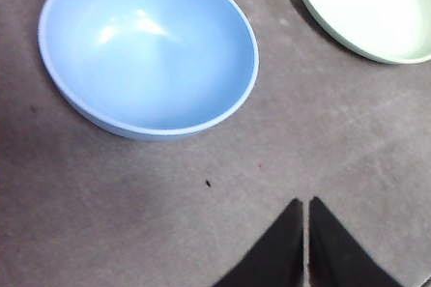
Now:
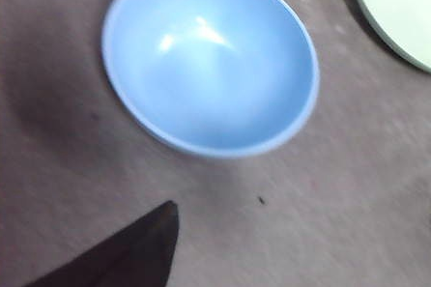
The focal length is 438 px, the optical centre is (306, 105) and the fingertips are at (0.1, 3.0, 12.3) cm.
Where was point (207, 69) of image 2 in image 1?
[146, 58]
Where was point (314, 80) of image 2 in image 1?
[256, 65]
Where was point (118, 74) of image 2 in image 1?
[55, 64]
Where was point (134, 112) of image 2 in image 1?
[73, 98]
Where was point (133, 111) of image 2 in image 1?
[72, 97]
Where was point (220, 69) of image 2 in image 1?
[161, 58]
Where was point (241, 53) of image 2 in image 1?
[181, 43]
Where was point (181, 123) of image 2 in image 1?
[121, 107]
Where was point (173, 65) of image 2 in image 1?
[112, 55]
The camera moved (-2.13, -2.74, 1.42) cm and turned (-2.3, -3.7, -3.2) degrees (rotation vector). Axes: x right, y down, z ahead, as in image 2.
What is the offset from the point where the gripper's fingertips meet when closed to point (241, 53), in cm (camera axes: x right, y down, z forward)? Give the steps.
Same point in image 1: (181, 43)
Lens distortion: small
Without the rotation = (181, 43) rotated by (2.3, 3.7, 3.2) degrees = (214, 20)
Disparity in y = 20 − 53 = -33 px
Pixels from centre = 20 − 105 = -85 px
Depth = (focal length × move down − pixels from centre × move ahead) / disparity = (438 × (-2.74) − (-85) × 1.42) / (-33) = (-1200.12 − (-120.7)) / (-33) = -1079.42 / (-33) = 32.7 cm
Right of the camera = (x − centre x) × depth / focal length = (241 − 306) × 32.7 / 438 = -4.9 cm
Down from the camera = (y − centre y) × depth / focal length = (53 − 105) × 32.7 / 438 = -3.9 cm
From the fingertips = (right, down, depth) − fingertips = (-4.9, -3.9, 32.7) − (0.1, 3.0, 12.3) = (-5.0, -6.9, 20.4) cm
Is that point where the fingertips would close? no
